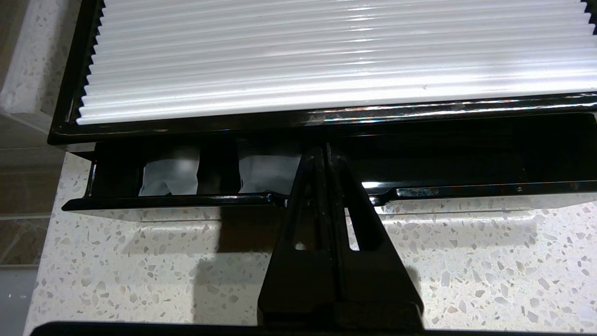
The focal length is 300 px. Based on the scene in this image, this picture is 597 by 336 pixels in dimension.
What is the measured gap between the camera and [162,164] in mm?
141

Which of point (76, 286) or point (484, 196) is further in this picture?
point (76, 286)

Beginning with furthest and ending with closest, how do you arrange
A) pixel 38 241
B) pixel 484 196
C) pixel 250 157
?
pixel 38 241, pixel 250 157, pixel 484 196

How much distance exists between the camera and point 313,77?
0.373 feet

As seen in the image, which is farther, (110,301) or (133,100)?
(110,301)

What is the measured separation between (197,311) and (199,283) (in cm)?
1.4

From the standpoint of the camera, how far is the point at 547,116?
0.353ft

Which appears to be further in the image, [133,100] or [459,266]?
[459,266]

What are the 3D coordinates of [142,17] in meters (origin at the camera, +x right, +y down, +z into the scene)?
(-0.068, -0.067, 0.131)

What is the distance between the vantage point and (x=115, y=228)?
0.566 feet

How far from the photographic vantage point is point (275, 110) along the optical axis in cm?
11.1

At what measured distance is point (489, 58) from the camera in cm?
11.2

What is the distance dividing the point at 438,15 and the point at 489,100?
0.133ft

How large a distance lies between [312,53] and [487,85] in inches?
2.56

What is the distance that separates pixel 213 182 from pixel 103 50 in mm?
73

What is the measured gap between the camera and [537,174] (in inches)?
5.56

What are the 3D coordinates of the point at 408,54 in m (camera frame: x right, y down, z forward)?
(0.041, -0.044, 0.115)

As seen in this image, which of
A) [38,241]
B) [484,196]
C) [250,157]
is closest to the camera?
[484,196]

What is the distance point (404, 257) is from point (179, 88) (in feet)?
0.432

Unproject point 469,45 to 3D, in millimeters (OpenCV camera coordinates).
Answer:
(64, -47, 114)

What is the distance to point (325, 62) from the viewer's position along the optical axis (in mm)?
116

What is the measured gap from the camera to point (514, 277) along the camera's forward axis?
148mm

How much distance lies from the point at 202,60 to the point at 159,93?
2.1 cm
